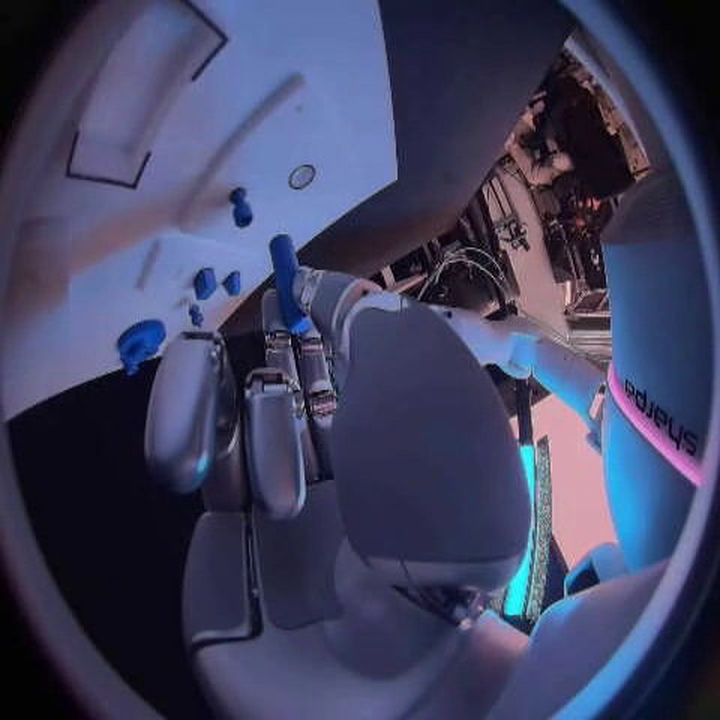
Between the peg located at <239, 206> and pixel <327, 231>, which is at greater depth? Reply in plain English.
Of the peg located at <239, 206> and pixel <327, 231>, the more distant from the viewpoint is pixel <327, 231>.
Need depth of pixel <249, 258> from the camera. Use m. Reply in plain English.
Pixel <249, 258> lies at roughly 0.194 meters from the camera.
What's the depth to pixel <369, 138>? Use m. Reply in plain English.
The camera sees pixel <369, 138> at a depth of 0.131 meters.
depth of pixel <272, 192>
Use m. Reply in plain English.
The distance between the lens and pixel <272, 192> is 0.130 meters.
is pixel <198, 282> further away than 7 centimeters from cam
Yes
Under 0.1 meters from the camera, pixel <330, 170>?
No
